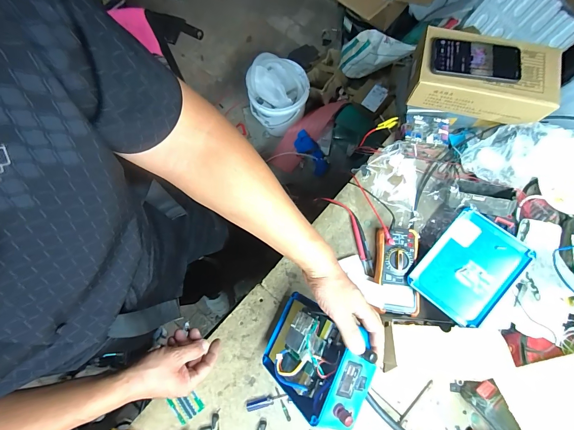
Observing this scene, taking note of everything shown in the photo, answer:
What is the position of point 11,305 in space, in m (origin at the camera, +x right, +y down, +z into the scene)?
(-0.216, 0.071, 0.232)

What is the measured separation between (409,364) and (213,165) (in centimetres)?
58.2

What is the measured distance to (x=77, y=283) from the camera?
0.266 metres

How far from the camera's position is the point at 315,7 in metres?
1.620

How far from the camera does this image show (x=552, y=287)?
1.822 ft

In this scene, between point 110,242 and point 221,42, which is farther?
point 221,42

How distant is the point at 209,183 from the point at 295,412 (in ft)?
1.659

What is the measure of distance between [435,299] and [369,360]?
0.238 meters

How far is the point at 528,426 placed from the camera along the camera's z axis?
469 mm

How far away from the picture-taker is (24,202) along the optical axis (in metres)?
0.211

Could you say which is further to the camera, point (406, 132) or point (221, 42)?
point (221, 42)

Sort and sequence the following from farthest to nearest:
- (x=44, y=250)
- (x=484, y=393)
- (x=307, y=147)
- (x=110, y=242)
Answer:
(x=307, y=147) → (x=484, y=393) → (x=110, y=242) → (x=44, y=250)

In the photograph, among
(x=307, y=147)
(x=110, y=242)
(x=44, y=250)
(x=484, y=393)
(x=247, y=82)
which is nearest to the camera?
(x=44, y=250)

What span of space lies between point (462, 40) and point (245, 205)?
558 millimetres

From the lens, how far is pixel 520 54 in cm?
56.5

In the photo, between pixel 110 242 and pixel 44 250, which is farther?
pixel 110 242

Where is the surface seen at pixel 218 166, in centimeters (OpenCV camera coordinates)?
(-6.8, -4.9, 29.8)

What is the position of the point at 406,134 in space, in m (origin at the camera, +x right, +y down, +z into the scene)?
(0.256, -0.173, 0.632)

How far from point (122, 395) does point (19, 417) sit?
0.350ft

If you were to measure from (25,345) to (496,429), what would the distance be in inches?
29.03

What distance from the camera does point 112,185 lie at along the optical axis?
9.97 inches

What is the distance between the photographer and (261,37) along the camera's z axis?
1623 millimetres

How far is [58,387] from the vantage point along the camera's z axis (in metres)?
0.379
